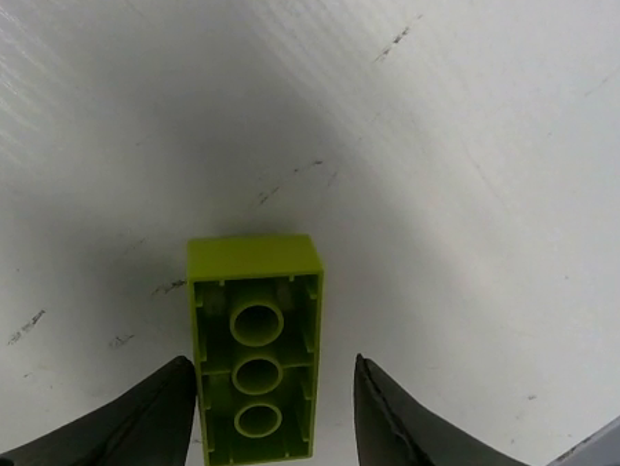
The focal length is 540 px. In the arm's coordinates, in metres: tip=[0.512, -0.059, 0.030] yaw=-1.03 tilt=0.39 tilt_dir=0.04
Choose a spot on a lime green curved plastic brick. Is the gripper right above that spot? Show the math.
Lime green curved plastic brick: pixel (254, 286)
Spot straight below the gripper: (272, 364)
Error right in the picture ≈ -0.004 m
Error up in the picture ≈ 0.029 m
Picture right, in the arm's axes = (cos(yaw), sin(yaw)) = (cos(-1.03), sin(-1.03)) = (0.515, -0.857)
Picture up, in the arm's axes = (-sin(yaw), cos(yaw)) = (0.857, 0.515)
Move = error right × picture right + error up × picture up = -0.004 × (0.515, -0.857) + 0.029 × (0.857, 0.515) = (0.023, 0.018) m
Goal = tip + move = (0.512, -0.059) + (0.023, 0.018) = (0.535, -0.041) m
Length of the move = √(0.023² + 0.018²) = 0.029 m
Lined up (within 0.02 m)? 0.029 ≥ 0.02, so no
